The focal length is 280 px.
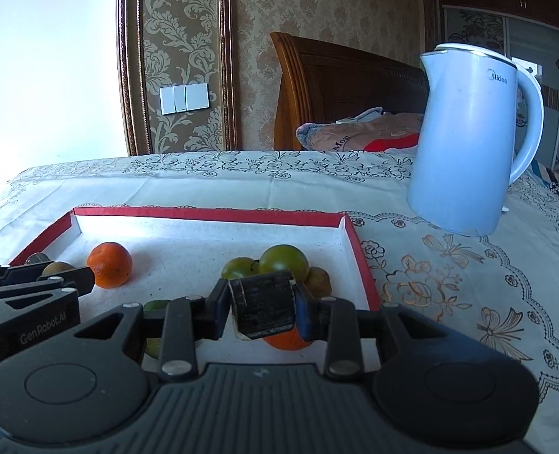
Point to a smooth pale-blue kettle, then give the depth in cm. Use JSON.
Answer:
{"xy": [464, 141], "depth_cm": 27.6}

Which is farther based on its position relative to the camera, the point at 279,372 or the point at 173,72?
the point at 173,72

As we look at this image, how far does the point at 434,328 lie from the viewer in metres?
0.071

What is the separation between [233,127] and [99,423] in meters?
1.075

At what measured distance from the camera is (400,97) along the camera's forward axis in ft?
5.644

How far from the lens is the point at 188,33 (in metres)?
0.743

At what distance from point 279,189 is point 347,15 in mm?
1459

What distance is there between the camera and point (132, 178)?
0.443 meters

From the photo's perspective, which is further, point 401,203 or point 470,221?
point 401,203

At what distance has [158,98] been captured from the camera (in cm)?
77.8

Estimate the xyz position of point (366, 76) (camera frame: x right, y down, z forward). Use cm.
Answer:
(50.3, -83.7, 139.6)

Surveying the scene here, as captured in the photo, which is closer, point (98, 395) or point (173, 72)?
point (98, 395)

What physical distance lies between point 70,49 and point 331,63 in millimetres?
1112

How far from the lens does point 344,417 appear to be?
0.142ft

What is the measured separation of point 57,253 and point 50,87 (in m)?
0.691

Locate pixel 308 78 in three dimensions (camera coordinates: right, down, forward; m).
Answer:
(0.132, -0.624, 1.089)

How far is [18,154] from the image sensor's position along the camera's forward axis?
1.906 feet

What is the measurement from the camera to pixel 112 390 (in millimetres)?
43
